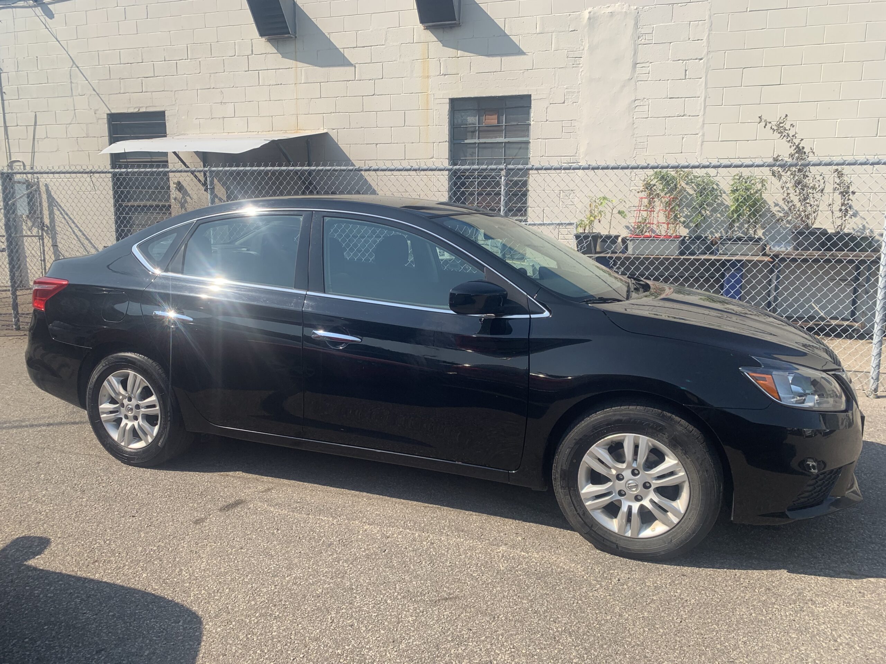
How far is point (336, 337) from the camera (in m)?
3.098
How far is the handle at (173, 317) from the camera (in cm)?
346.5
